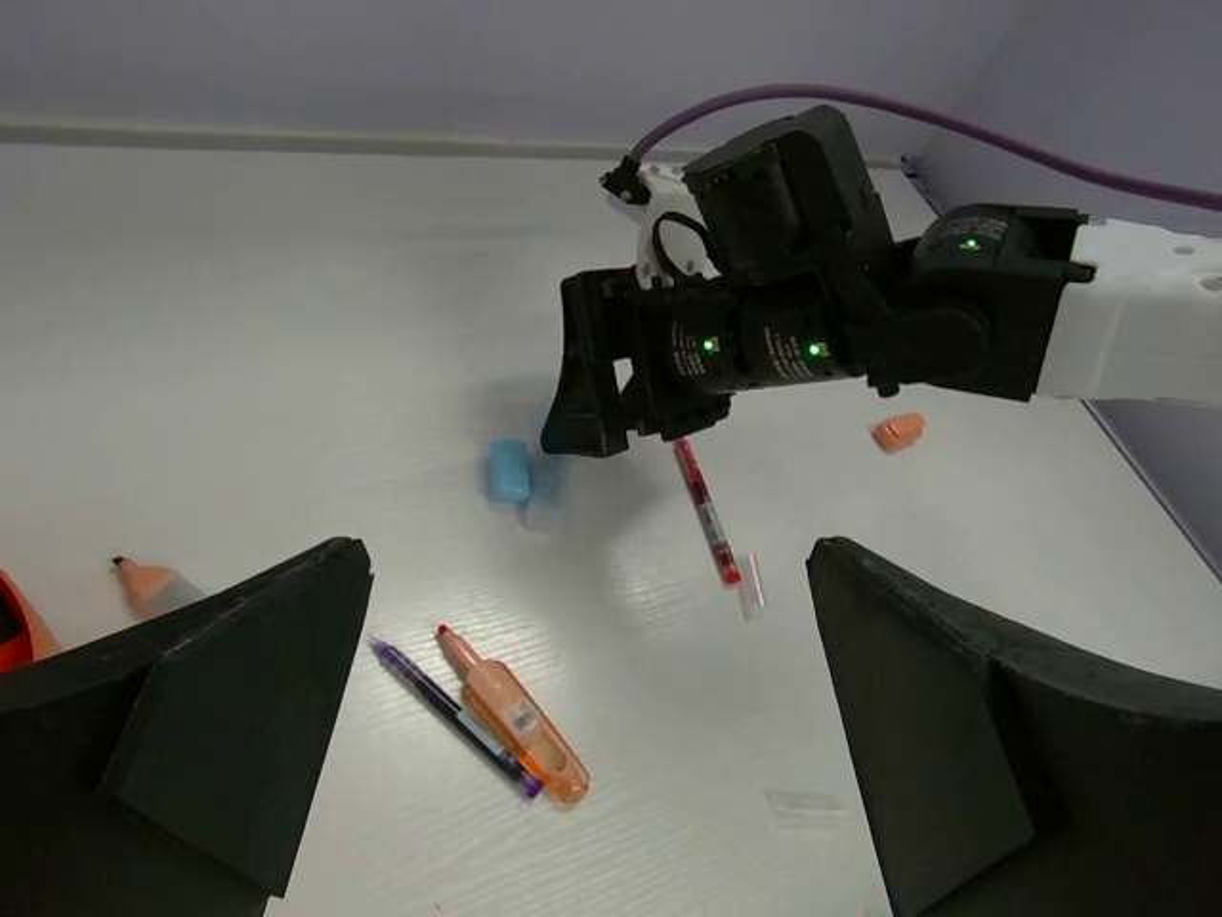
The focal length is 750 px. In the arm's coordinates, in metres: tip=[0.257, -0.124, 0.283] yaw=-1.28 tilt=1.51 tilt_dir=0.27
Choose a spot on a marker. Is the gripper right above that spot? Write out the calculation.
Marker: at (430, 692)
Spot straight below the gripper: (428, 815)
Gap right in the picture ≈ -0.007 m
Gap up in the picture ≈ 0.057 m
Picture right, in the arm's axes = (cos(yaw), sin(yaw)) = (cos(-1.28), sin(-1.28)) = (0.287, -0.958)
Picture up, in the arm's axes = (-sin(yaw), cos(yaw)) = (0.958, 0.287)
Move = gap right × picture right + gap up × picture up = -0.007 × (0.287, -0.958) + 0.057 × (0.958, 0.287) = (0.053, 0.023) m
Target = tip + move = (0.257, -0.124) + (0.053, 0.023) = (0.310, -0.101) m
Distance to move = √(0.053² + 0.023²) = 0.058 m
Lined up (within 0.02 m)? 0.058 ≥ 0.02, so no
